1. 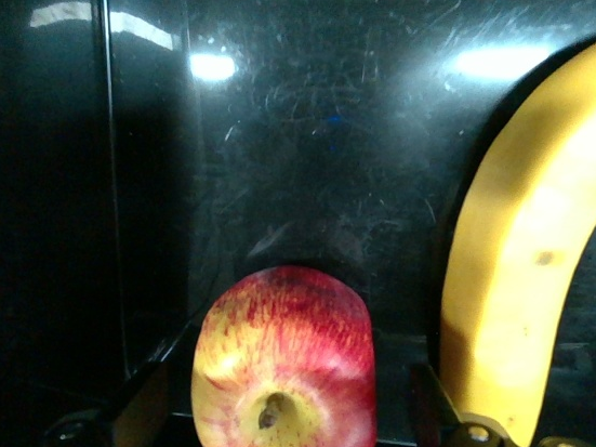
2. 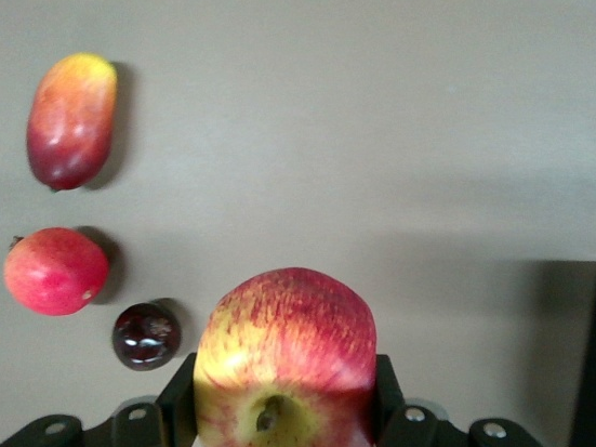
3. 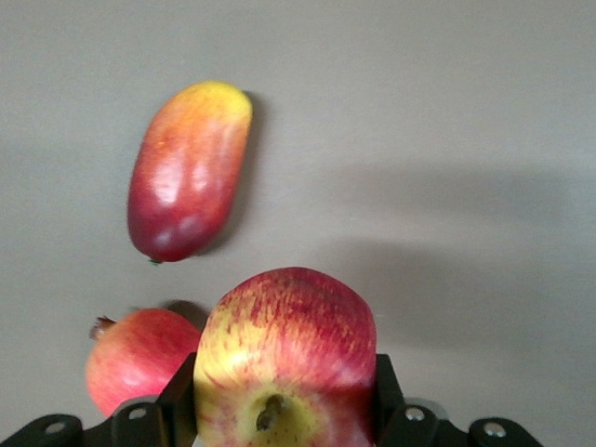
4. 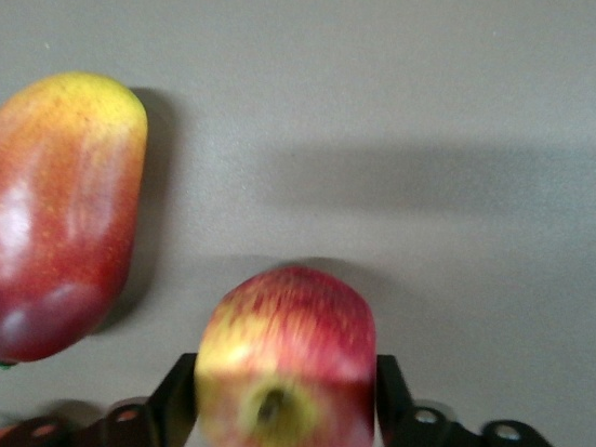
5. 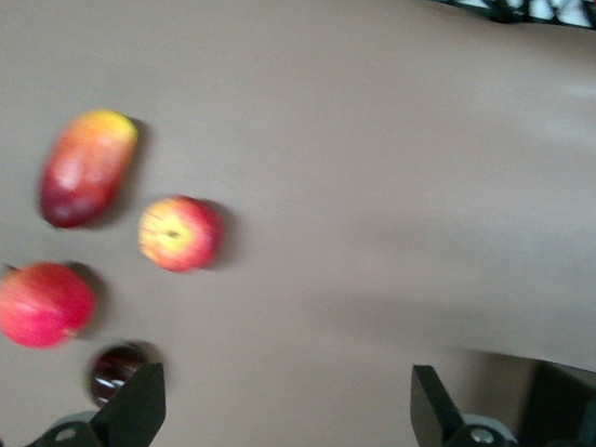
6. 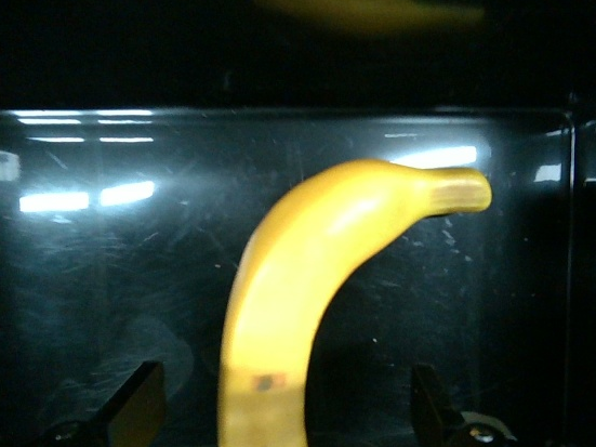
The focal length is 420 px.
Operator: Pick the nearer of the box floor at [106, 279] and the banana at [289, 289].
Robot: banana
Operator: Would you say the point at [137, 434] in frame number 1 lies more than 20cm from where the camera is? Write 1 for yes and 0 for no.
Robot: 0
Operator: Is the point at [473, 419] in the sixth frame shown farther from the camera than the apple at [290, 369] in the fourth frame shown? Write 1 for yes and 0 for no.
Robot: 1
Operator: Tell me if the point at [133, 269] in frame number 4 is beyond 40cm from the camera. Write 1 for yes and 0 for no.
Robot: 0
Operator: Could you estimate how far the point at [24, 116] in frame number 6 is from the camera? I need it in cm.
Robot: 18.0
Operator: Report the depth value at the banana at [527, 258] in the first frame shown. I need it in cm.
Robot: 13.1
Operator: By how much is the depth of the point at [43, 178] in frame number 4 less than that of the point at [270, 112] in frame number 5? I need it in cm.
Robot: 27.2
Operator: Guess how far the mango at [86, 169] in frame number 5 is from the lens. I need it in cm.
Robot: 38.1
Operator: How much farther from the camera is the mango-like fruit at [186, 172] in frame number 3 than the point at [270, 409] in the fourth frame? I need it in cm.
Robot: 12.6
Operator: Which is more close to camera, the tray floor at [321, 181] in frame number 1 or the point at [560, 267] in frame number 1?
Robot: point at [560, 267] in frame number 1
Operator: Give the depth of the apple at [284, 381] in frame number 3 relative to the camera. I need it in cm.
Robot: 12.1
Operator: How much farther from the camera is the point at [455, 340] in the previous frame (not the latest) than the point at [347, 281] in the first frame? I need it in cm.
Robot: 23.9
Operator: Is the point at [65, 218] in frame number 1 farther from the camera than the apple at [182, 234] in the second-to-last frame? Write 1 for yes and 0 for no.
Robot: 0
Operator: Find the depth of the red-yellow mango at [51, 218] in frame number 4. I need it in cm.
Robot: 15.1
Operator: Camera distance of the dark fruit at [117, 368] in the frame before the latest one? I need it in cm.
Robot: 39.0
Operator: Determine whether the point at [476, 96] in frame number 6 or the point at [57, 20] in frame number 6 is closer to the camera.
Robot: point at [57, 20] in frame number 6
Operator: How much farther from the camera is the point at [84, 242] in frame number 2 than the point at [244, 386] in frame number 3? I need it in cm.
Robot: 25.9
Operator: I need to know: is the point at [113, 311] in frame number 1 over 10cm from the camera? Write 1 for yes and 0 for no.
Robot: 1
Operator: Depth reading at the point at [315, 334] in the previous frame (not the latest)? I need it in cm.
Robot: 42.6
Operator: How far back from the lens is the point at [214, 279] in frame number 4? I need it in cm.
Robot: 20.0
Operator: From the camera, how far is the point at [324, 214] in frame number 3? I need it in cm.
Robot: 29.3
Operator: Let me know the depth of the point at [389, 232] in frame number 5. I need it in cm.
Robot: 42.0
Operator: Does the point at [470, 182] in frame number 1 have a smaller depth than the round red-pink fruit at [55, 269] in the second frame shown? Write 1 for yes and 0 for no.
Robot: 1
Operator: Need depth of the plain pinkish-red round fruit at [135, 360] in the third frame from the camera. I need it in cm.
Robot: 25.5
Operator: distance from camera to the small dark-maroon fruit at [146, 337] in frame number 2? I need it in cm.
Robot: 37.1
